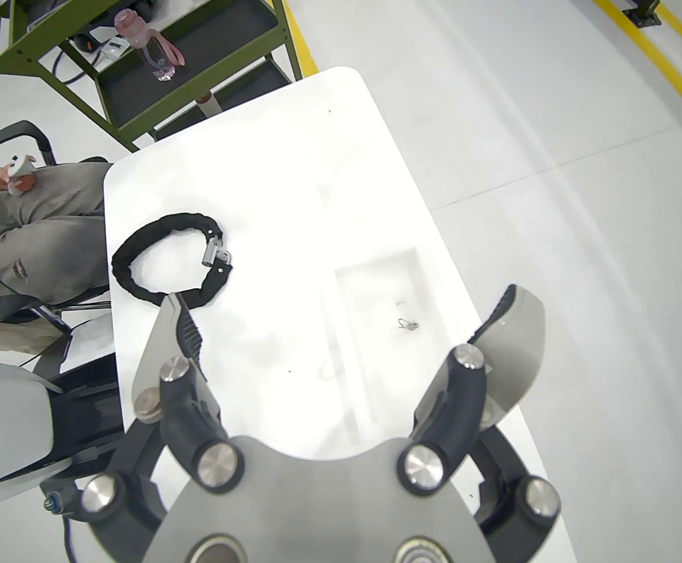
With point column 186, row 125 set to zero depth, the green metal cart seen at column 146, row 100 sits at -27.0 cm.
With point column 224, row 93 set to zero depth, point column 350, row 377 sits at -79.4 cm.
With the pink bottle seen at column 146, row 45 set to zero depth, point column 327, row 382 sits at -38.5 cm.
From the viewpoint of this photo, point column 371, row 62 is 126.2 cm away.
